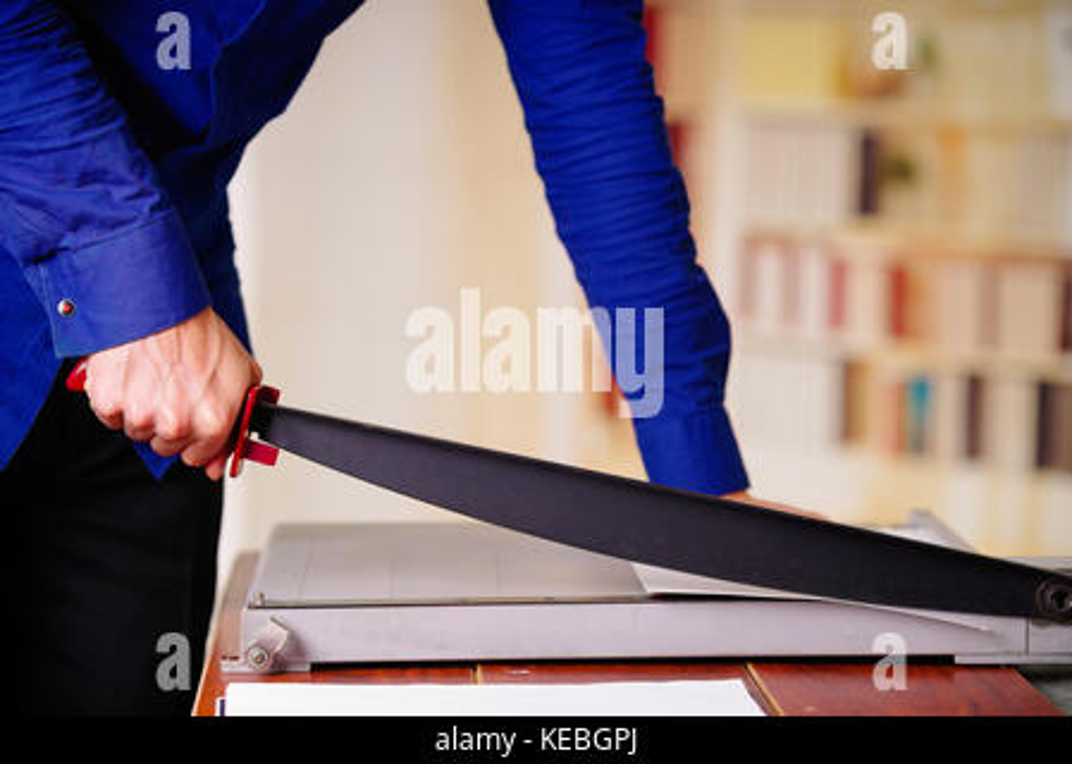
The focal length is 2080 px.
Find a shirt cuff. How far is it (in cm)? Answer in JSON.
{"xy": [120, 287], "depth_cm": 127.8}
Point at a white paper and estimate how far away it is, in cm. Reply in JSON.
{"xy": [493, 700], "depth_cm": 118.3}
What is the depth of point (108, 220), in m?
1.28
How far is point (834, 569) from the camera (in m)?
1.23
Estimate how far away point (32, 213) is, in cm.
128.9
